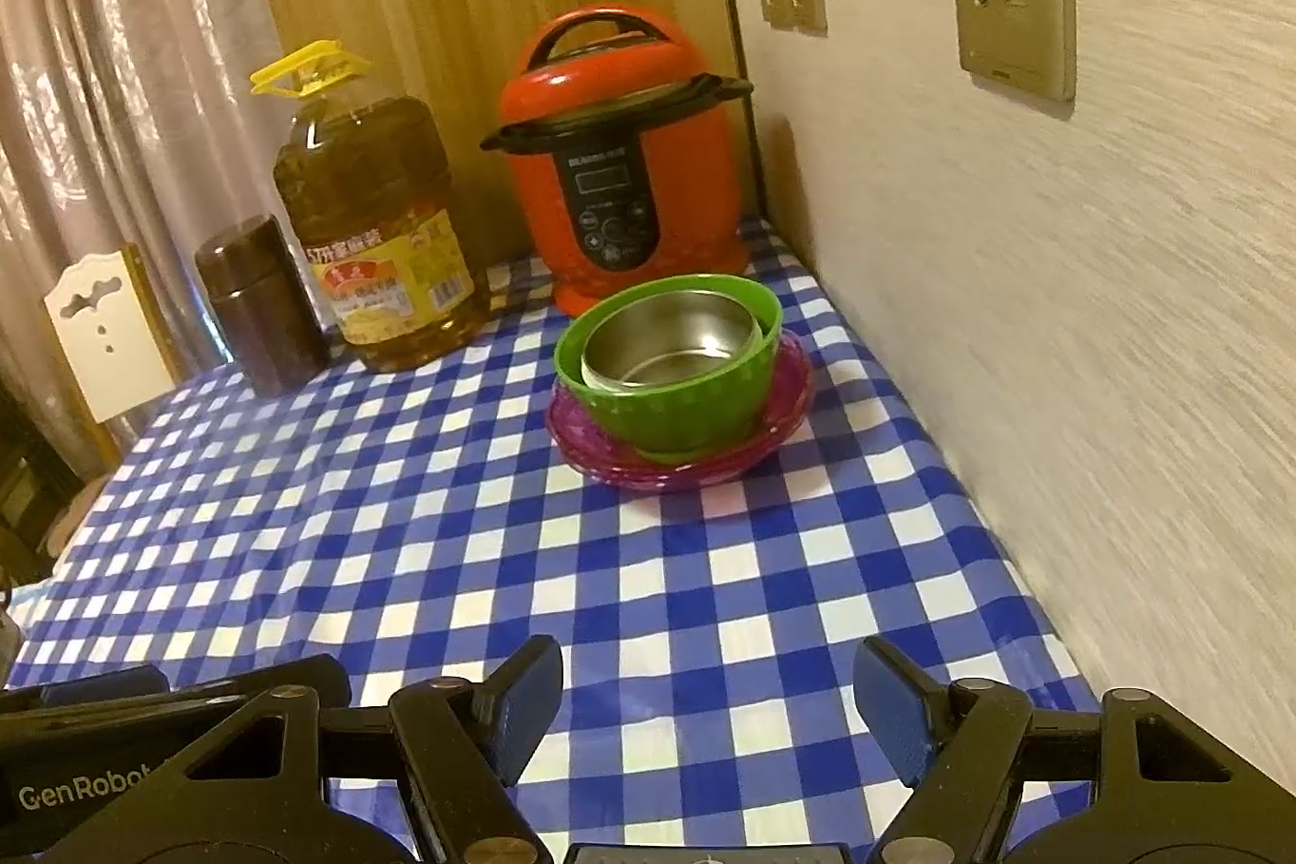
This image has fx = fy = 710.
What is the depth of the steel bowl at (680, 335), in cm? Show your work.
Actual size ~ 11.8 cm
Edges: (582, 356), (756, 319)
Size in pixels = sqrt((756 - 582)**2 + (356 - 319)**2) = 178 px
Distance = focal length * actual size / size in pixels = 710 * 11.8 / 178 = 47.1 cm
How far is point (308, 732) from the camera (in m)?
0.072
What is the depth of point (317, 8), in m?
0.575
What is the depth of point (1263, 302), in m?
0.154
